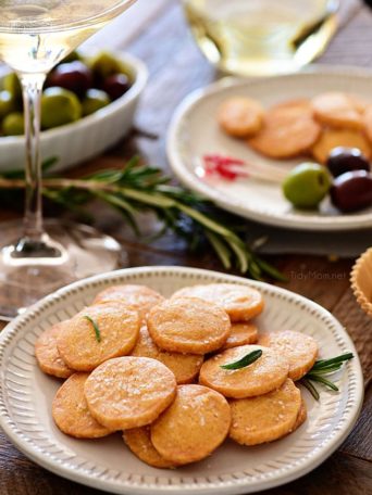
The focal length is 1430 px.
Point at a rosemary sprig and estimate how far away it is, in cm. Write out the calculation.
Location: (323, 371)
Edge pixels: (306, 388), (351, 353)
Size in pixels = sqrt((351 - 306)**2 + (388 - 353)**2) = 57 px
True size ~ 2.7 cm
Depth = focal length * true size / size in pixels = 1430 * 2.7 / 57 = 67.7 cm
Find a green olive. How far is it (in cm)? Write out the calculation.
Location: (307, 185)
Edge pixels: (288, 200), (326, 169)
Size in pixels = sqrt((326 - 288)**2 + (200 - 169)**2) = 49 px
True size ~ 2.9 cm
Depth = focal length * true size / size in pixels = 1430 * 2.9 / 49 = 84.6 cm
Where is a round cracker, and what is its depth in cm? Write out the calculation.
Location: (129, 392)
Edge pixels: (87, 402), (175, 381)
Size in pixels = sqrt((175 - 87)**2 + (402 - 381)**2) = 90 px
True size ~ 4.0 cm
Depth = focal length * true size / size in pixels = 1430 * 4.0 / 90 = 63.6 cm
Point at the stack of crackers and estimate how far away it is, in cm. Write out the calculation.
Location: (174, 372)
Edge pixels: (39, 366), (300, 377)
Size in pixels = sqrt((300 - 39)**2 + (377 - 366)**2) = 261 px
True size ~ 11.7 cm
Depth = focal length * true size / size in pixels = 1430 * 11.7 / 261 = 64.1 cm
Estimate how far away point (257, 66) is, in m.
1.033
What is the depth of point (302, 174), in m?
0.840
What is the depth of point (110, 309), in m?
0.674
